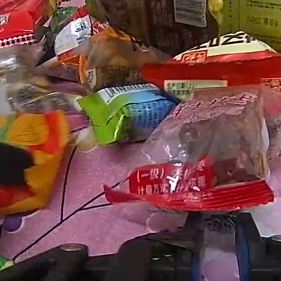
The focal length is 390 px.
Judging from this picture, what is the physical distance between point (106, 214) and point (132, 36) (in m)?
0.113

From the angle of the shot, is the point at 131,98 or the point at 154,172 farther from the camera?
the point at 131,98

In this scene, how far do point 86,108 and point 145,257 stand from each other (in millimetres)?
147

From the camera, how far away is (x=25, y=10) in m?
0.270

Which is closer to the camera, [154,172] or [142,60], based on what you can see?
[154,172]

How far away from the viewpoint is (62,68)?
0.285 m

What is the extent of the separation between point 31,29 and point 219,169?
0.594 ft

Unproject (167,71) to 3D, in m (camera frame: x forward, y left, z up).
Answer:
(0.206, -0.014, 0.036)

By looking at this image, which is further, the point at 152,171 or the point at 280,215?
the point at 280,215

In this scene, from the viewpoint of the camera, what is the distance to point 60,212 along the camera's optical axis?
0.639 feet

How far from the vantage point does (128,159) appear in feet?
0.722

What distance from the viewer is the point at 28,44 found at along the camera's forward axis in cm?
25.8

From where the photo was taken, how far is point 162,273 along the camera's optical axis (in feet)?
0.299

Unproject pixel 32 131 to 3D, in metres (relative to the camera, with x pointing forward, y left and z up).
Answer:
(0.212, 0.060, 0.004)

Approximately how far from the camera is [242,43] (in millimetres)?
203

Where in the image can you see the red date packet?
(215, 149)

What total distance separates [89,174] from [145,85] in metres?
0.060

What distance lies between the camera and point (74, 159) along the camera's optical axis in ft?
0.743
